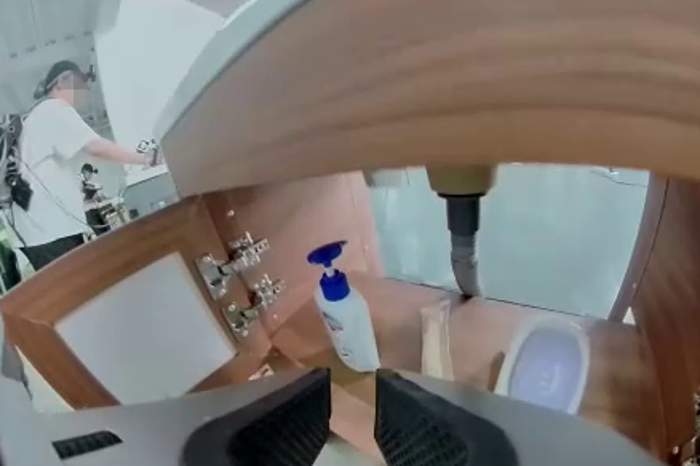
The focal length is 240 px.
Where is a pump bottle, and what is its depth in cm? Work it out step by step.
Location: (346, 315)
Edges: (323, 317), (366, 302)
Span in pixels = √((366 − 323)² + (317 − 302)²) = 46 px
True span ≈ 5.2 cm
Depth = focal length × true span ÷ span in pixels = 240 × 5.2 ÷ 46 = 27.1 cm
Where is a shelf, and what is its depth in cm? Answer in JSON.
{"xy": [392, 305], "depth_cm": 39.7}
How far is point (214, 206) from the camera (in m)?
0.294
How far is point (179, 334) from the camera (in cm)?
26.2
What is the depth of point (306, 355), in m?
0.340
